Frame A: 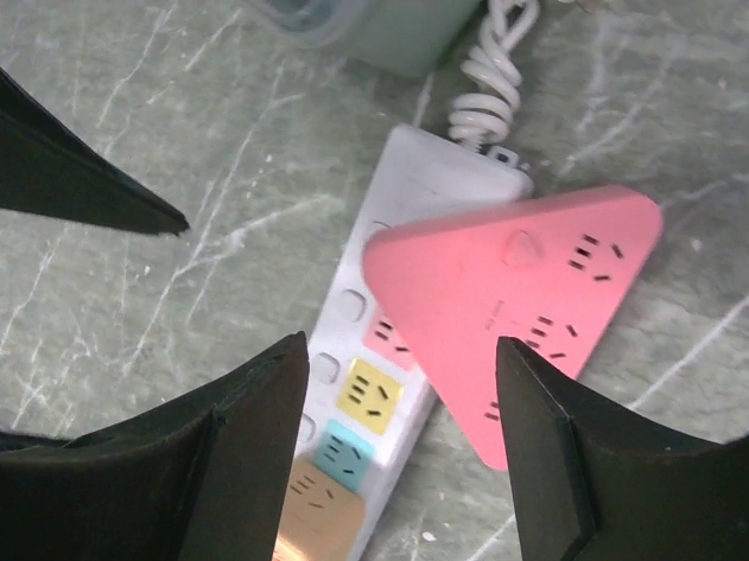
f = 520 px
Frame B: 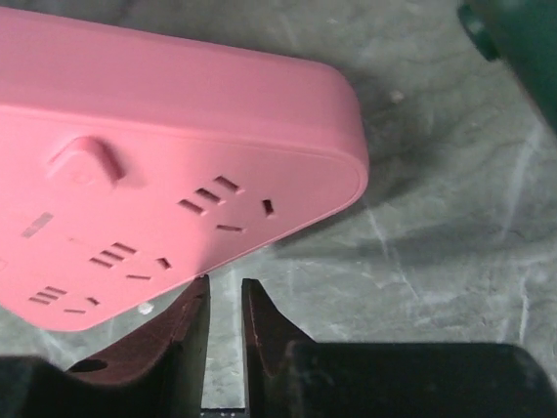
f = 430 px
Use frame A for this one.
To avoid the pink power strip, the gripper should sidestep left.
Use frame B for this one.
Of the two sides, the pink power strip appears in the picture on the left.
